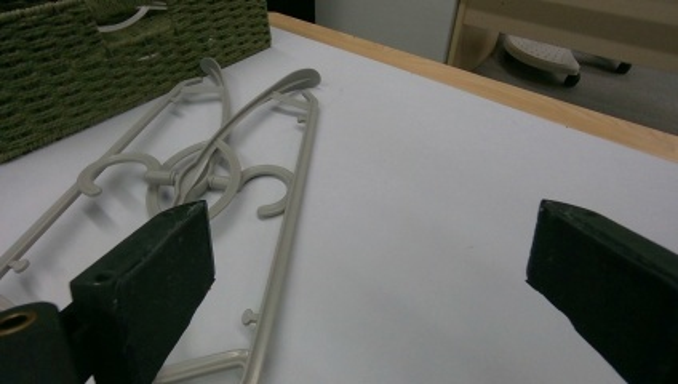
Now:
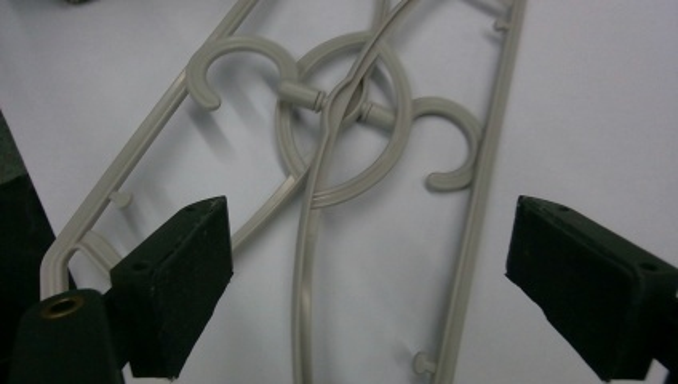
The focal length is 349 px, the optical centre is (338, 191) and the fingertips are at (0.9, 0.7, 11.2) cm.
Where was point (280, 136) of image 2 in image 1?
[149, 206]
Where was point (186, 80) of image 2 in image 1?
[77, 183]
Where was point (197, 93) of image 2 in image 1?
[84, 187]
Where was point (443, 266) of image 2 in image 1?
[270, 260]
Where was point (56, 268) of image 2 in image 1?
out of view
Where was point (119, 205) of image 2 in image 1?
[16, 269]
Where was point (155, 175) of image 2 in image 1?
[52, 252]
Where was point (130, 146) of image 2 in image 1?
[30, 229]
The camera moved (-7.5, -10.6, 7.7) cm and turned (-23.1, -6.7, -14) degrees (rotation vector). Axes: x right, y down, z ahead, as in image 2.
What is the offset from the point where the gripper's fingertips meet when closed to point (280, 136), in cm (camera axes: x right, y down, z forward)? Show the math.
In image 1: (149, 206)
Lens distortion: small
Corrected for the turn = (149, 206) rotated by (23.1, 6.7, 14) degrees = (204, 19)
Shift in y = 19 - 136 = -117 px
Pixels from centre = 19 - 191 = -172 px
Depth = (focal length * move down - pixels from centre * move ahead) / shift = (349 * (-10.6) - (-172) * 7.7) / (-117) = (-3699.4 - (-1324.4)) / (-117) = -2375 / (-117) = 20.3 cm
Right of the camera = (x - centre x) * depth / focal length = (280 - 338) * 20.3 / 349 = -3.4 cm
Down from the camera = (y - centre y) * depth / focal length = (136 - 191) * 20.3 / 349 = -3.2 cm
From the fingertips = (right, down, depth) - fingertips = (-3.4, -3.2, 20.3) - (0.9, 0.7, 11.2) = (-4.3, -3.9, 9.1) cm
Between the fingers? no
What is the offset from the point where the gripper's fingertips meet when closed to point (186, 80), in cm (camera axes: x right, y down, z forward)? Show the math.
In image 1: (77, 183)
Lens distortion: small
Corrected for the turn = (77, 183) rotated by (23.1, 6.7, 14) degrees = (134, -24)
Shift in y = -24 - 80 = -104 px
Pixels from centre = -24 - 191 = -215 px
Depth = (focal length * move down - pixels from centre * move ahead) / shift = (349 * (-10.6) - (-215) * 7.7) / (-104) = (-3699.4 - (-1655.5)) / (-104) = -2043.9 / (-104) = 19.7 cm
Right of the camera = (x - centre x) * depth / focal length = (186 - 338) * 19.7 / 349 = -8.6 cm
Down from the camera = (y - centre y) * depth / focal length = (80 - 191) * 19.7 / 349 = -6.3 cm
From the fingertips = (right, down, depth) - fingertips = (-8.6, -6.3, 19.7) - (0.9, 0.7, 11.2) = (-9.5, -7.0, 8.5) cm
Between the fingers? no
